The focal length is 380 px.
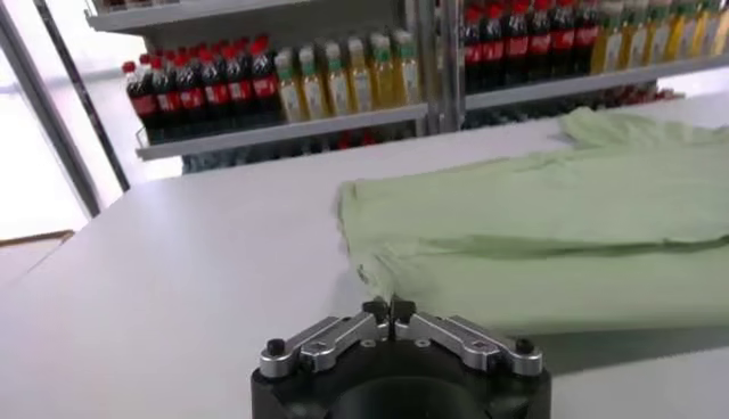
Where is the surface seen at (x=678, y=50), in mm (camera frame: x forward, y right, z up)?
(1149, 967, 507)

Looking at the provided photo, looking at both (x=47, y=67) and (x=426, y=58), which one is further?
(x=47, y=67)

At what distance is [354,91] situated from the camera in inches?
44.41

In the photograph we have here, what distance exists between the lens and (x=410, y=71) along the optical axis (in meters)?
1.11

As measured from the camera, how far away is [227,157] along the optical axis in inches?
54.85

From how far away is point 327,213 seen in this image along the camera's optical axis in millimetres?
460

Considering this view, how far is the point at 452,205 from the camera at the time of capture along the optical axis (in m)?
0.41

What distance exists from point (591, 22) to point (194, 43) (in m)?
1.30

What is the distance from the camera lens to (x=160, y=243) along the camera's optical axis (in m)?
0.45

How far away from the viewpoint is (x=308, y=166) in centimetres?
60.1

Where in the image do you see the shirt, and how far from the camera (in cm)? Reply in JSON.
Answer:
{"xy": [535, 229], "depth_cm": 34.5}

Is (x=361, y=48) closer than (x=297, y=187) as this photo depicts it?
No

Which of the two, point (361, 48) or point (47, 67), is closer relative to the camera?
point (361, 48)

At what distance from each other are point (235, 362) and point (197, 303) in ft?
0.30

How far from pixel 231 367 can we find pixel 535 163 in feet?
1.33

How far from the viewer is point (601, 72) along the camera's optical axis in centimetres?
116.0

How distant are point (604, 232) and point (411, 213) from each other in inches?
7.22

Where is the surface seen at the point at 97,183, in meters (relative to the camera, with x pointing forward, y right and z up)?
(1.930, -1.384, 0.164)
